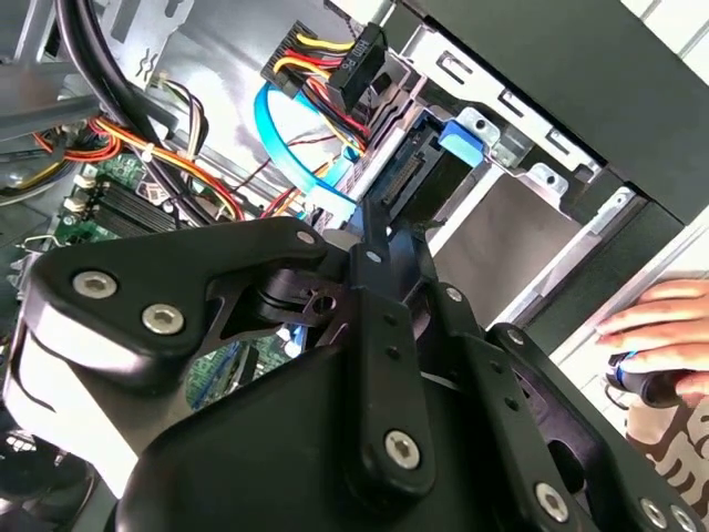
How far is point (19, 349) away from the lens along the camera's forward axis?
7.3 centimetres

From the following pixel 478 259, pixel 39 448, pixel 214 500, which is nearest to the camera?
pixel 214 500

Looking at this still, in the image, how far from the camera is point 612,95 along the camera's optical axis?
140 millimetres

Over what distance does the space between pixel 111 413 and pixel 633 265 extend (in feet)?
0.579

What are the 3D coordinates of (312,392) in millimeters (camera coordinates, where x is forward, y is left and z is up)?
(75, 7, -22)

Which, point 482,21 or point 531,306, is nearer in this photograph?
point 482,21

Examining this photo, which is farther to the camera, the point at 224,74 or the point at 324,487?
the point at 224,74

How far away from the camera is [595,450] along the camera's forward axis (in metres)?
0.089

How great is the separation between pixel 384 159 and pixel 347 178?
4.9 cm

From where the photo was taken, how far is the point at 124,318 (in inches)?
2.66

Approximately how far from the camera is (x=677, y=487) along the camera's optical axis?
0.469m

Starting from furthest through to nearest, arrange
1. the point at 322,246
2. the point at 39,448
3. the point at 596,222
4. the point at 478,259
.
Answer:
the point at 39,448 → the point at 478,259 → the point at 596,222 → the point at 322,246

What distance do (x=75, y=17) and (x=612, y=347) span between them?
1.397 ft

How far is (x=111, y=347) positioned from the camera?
65 mm

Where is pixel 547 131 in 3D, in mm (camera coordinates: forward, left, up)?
(149, -67, 45)

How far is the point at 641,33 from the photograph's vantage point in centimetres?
13.3

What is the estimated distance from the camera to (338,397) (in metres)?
0.076

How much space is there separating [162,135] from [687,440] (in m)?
0.603

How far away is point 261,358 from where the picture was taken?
1.243 ft

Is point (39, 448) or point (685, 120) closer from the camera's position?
point (685, 120)

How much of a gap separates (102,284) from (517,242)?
21.4 cm

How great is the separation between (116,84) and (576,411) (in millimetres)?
222

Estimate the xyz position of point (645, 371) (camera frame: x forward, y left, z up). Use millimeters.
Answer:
(362, -244, -91)
